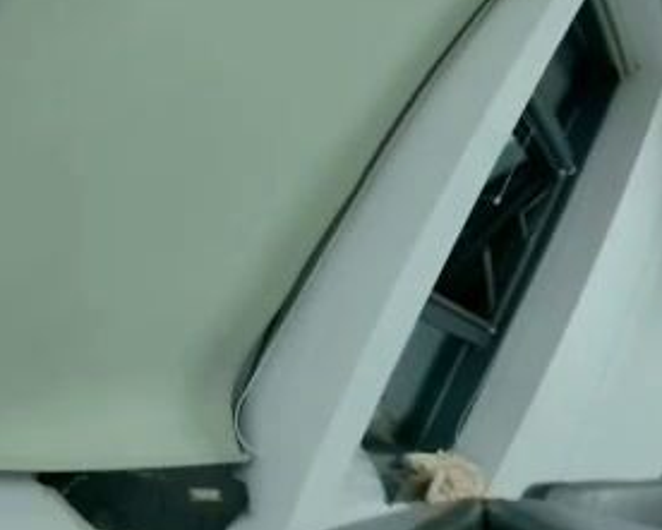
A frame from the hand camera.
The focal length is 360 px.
> Quick check: how far is the surface at (423, 87) from the surface at (596, 317)?
Approximately 111.4 cm
> Quick one: how much further out is the surface at (265, 452) than the surface at (154, 504)?
Approximately 17.3 cm
> camera to the surface at (423, 87) distance pls
Approximately 77.4 cm
> Along the viewing direction, how far away is the surface at (435, 92)?
Approximately 78.2 cm
> What's the camera's distance to the surface at (536, 109)?
Approximately 103.7 cm
> Is the camera closer to the surface at (327, 353) than to the surface at (596, 317)?
Yes
> Tell me how far it is between the surface at (327, 353) and the surface at (265, 452).
Approximately 27.9 cm
